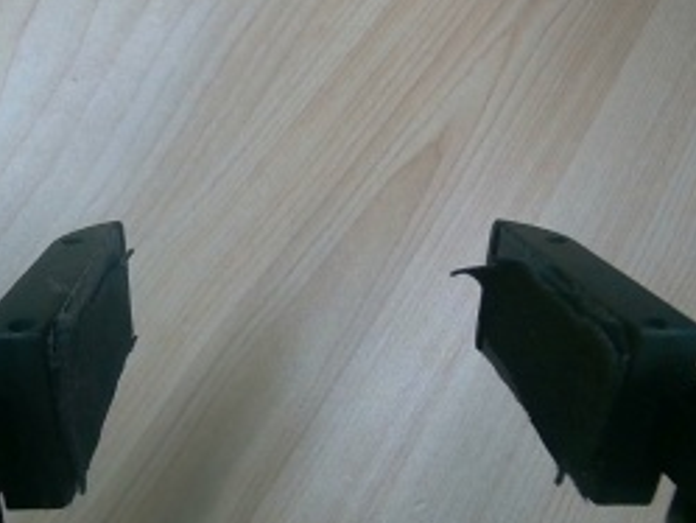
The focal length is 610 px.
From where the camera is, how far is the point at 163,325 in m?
0.158

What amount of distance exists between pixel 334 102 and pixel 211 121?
38 millimetres

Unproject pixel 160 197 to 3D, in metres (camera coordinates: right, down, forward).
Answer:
(-0.053, -0.018, 0.167)

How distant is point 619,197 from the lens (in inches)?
8.17

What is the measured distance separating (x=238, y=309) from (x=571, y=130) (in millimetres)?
124

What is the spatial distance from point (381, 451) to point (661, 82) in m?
0.159

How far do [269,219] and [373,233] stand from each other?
3.1 centimetres

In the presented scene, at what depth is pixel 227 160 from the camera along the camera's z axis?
17.4 cm

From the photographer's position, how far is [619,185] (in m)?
0.209

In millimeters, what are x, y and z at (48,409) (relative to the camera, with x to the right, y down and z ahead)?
(-36, 18, 69)

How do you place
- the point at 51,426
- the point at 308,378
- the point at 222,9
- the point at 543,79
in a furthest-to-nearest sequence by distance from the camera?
the point at 543,79 → the point at 222,9 → the point at 308,378 → the point at 51,426

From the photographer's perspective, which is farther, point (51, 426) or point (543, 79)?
point (543, 79)

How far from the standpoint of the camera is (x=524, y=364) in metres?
0.099

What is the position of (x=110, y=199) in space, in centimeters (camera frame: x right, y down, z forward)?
(-6.6, -1.7, 16.2)

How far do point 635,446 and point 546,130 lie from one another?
0.145m

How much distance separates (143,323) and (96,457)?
3.6 centimetres

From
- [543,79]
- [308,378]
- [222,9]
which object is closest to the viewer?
[308,378]

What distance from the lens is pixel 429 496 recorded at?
6.57 inches

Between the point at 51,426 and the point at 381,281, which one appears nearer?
the point at 51,426

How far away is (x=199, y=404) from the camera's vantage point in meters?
0.156

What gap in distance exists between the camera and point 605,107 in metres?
0.215

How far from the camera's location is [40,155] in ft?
0.525
